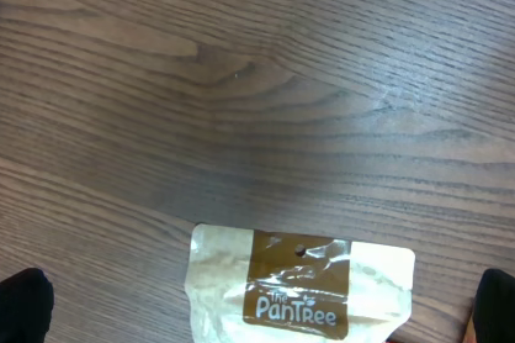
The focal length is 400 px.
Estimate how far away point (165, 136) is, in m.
0.281
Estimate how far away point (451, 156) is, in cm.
26.4
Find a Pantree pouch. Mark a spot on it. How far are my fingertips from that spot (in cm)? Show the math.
Where the fingertips would meet: at (253, 292), depth ≈ 9.5 cm
Pantree pouch: at (300, 297), depth ≈ 27.1 cm
Ahead = object depth - fingertip depth = 27.1 - 9.5 = 17.6 cm
Right of the fingertips ≈ 3.0 cm
Down from the fingertips ≈ 6.6 cm
Distance = √(ahead² + right² + down²) = √(17.6² + 3.0² + 6.6²) = 19.0 cm
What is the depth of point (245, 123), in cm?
27.4
